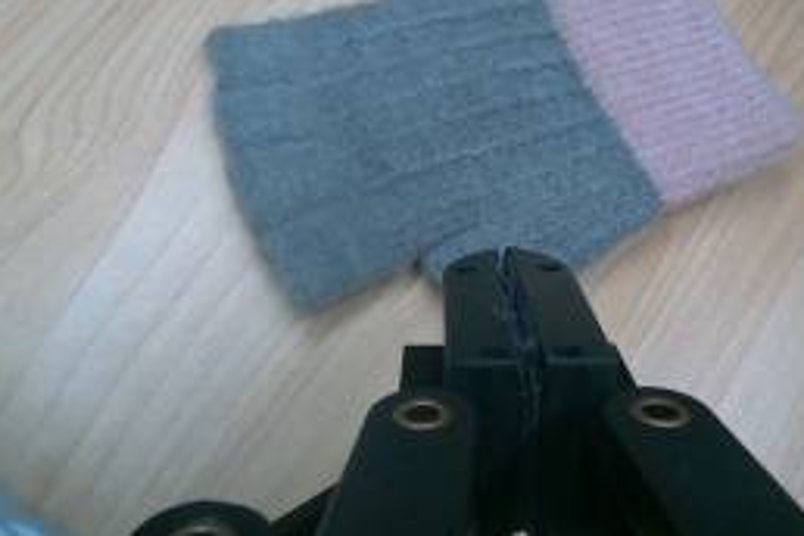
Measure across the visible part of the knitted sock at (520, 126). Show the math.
Physical size ≈ 16.1 cm
Opposite edges: (228, 173), (769, 87)
Size in pixels = √((769 - 228)² + (173 - 87)²) = 548 px
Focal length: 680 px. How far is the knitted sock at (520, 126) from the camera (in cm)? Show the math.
Distance = focal length · physical size / size in pixels = 680 · 16.1 / 548 = 20.0 cm
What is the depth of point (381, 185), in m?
0.187
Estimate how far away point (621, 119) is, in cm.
19.6
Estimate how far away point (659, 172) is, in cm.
19.1
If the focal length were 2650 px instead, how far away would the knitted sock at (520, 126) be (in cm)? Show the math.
Distance = focal length · physical size / size in pixels = 2650 · 16.1 / 548 = 77.9 cm
